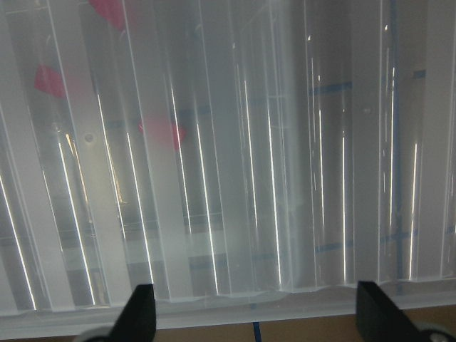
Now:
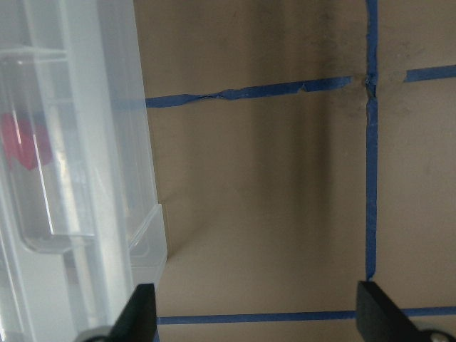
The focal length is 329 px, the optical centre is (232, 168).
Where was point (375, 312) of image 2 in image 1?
on the gripper
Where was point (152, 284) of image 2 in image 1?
on the gripper
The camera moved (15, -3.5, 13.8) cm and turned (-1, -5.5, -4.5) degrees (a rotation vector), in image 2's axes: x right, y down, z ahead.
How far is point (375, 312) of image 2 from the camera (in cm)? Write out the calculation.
Same point in image 1: it moves with the camera, so can't triangulate
Depth ≈ 12.6 cm
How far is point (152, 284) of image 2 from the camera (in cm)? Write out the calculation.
Same point in image 1: it moves with the camera, so can't triangulate
Depth ≈ 14.4 cm
